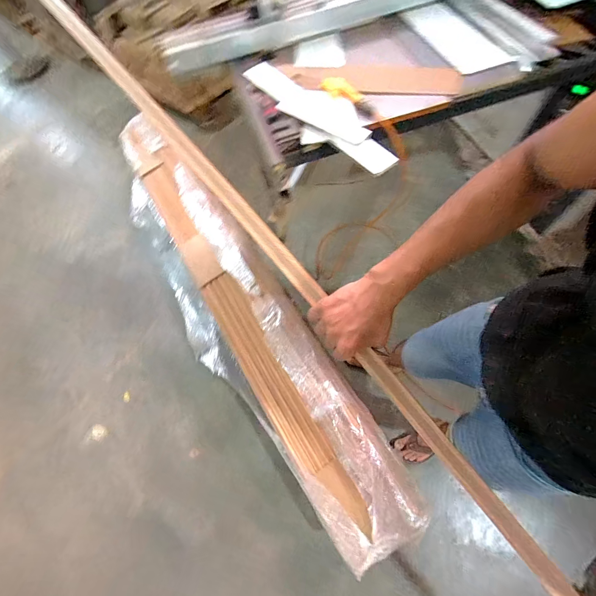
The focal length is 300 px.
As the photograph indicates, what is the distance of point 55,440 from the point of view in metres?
1.332

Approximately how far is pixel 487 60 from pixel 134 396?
1882mm

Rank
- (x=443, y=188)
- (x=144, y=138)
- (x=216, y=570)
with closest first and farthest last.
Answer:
(x=216, y=570), (x=144, y=138), (x=443, y=188)

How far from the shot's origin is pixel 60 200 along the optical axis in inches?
75.45

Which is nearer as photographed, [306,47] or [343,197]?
[306,47]

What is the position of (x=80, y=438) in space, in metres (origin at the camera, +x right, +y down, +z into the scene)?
(-0.963, 0.623, 1.310)

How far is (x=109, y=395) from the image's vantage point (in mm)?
1375

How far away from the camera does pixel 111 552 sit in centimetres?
109.9

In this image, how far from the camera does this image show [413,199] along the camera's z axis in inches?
69.73

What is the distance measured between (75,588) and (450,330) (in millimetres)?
1534

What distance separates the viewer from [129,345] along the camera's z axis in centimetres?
145.9

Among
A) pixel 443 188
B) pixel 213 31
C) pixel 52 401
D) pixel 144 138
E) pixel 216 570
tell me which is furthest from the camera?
pixel 443 188

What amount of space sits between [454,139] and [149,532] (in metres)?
2.361

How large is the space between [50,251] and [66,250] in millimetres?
87

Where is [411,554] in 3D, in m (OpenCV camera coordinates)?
(0.400, 0.906, 1.042)

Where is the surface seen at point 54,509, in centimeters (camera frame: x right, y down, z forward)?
(-99.7, 86.7, 121.2)

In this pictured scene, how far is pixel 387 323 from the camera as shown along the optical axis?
378mm

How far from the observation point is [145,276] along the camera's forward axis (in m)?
1.781

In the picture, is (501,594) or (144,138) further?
(144,138)

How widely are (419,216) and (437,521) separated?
148.1cm

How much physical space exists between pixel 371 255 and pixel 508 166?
4.280 ft

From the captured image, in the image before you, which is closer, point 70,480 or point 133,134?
point 70,480

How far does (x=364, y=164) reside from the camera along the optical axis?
72.8cm
